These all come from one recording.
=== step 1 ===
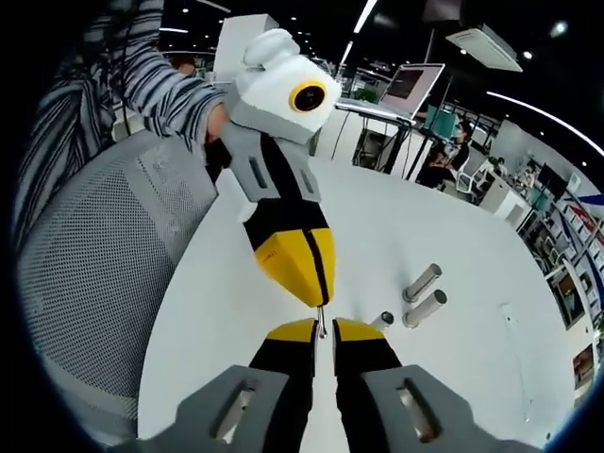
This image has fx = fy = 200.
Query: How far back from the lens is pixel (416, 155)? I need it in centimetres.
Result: 160.4 centimeters
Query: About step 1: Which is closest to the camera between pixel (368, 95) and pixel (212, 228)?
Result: Pixel (212, 228)
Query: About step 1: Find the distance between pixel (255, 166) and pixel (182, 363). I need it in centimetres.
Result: 19.3 centimeters
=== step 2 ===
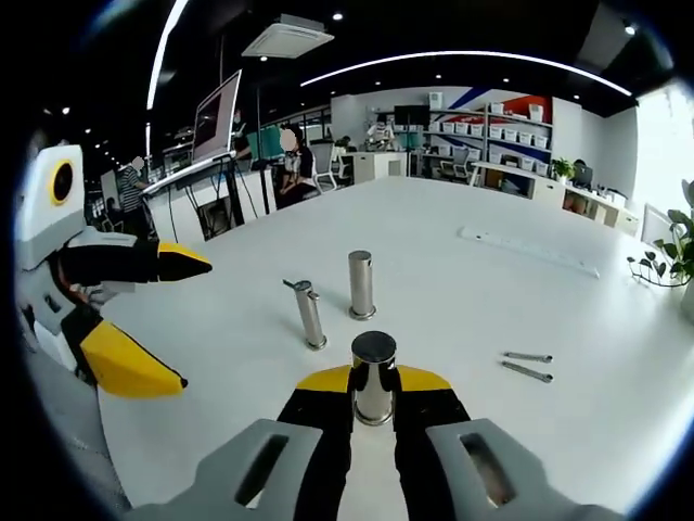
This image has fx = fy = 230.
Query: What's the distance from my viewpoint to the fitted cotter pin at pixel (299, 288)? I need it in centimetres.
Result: 15.7 centimeters
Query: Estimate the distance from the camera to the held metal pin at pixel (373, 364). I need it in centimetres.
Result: 9.4 centimeters
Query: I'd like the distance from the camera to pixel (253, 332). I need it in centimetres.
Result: 20.1 centimeters
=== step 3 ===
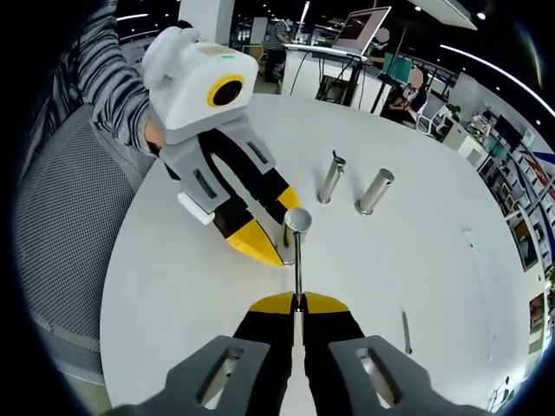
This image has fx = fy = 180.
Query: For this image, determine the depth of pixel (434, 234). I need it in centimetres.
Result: 22.7 centimeters
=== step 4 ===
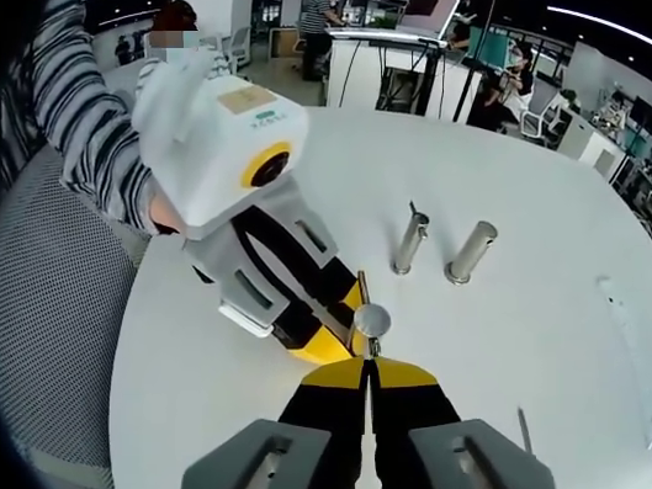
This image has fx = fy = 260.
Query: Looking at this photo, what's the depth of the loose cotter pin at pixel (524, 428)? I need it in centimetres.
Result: 12.3 centimeters
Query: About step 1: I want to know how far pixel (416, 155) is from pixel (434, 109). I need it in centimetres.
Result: 50.2 centimeters
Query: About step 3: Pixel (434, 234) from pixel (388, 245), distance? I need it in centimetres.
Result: 11.6 centimeters
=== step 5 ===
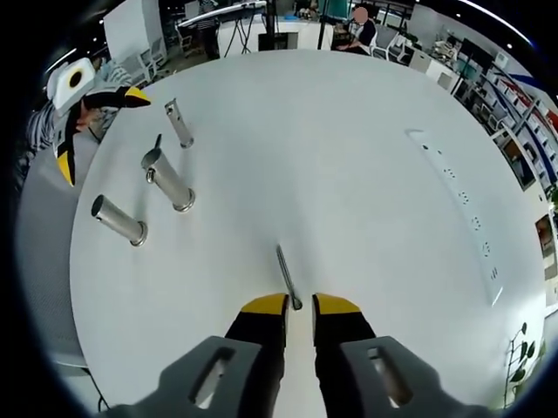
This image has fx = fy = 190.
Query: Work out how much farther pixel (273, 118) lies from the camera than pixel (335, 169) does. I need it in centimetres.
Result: 3.4 centimeters
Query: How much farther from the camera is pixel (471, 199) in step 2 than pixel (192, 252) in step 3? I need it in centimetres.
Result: 48.6 centimeters
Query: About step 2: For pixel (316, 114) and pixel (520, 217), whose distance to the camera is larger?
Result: Pixel (316, 114)
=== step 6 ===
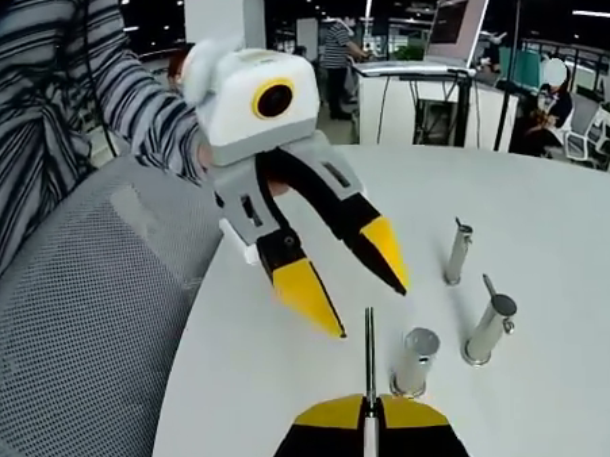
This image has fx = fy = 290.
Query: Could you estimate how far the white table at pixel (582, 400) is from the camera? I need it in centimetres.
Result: 11.4 centimeters
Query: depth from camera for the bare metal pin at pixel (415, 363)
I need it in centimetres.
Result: 13.7 centimeters
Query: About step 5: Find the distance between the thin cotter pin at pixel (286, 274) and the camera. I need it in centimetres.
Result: 13.5 centimeters
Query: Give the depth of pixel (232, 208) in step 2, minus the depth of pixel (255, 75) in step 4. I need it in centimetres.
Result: -264.7 centimeters
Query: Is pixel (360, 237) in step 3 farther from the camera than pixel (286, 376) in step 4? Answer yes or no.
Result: Yes
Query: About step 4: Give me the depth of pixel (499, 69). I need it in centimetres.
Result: 109.8 centimeters
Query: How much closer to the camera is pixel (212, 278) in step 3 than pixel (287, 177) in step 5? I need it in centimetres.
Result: 2.3 centimeters
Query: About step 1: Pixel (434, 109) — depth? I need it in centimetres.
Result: 130.3 centimeters
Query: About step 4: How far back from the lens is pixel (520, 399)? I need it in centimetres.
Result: 14.1 centimeters
